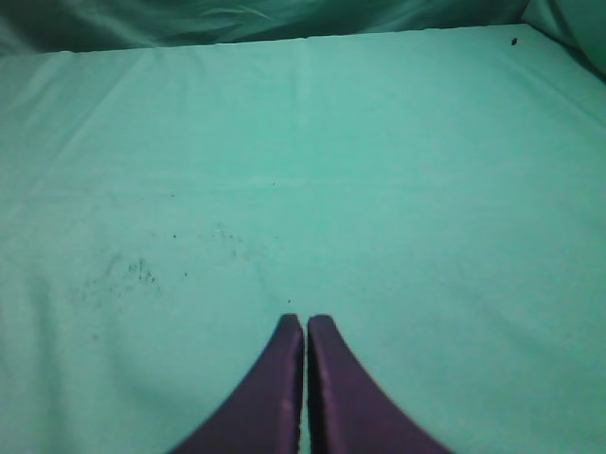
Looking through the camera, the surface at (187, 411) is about 0.25 metres away.
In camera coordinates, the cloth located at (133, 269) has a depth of 0.33 metres.
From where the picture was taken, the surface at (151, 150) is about 0.46 metres away.
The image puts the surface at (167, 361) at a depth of 0.27 metres.
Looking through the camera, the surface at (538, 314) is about 0.27 metres away.
